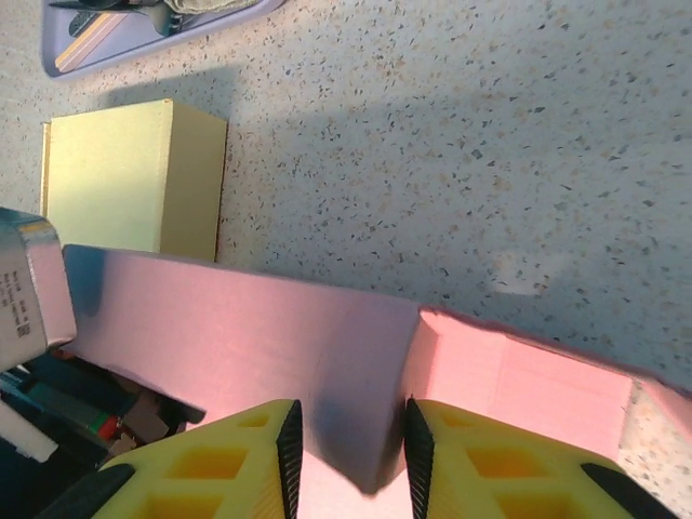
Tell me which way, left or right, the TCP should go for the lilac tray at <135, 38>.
left
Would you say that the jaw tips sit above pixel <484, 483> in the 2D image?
yes
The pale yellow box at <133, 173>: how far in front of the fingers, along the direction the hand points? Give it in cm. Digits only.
17.5
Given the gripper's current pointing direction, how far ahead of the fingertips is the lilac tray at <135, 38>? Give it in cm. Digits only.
28.9
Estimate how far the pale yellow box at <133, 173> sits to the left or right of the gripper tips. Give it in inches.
5.0 to the left
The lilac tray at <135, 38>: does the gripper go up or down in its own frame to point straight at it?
up
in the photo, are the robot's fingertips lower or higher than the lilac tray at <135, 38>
lower
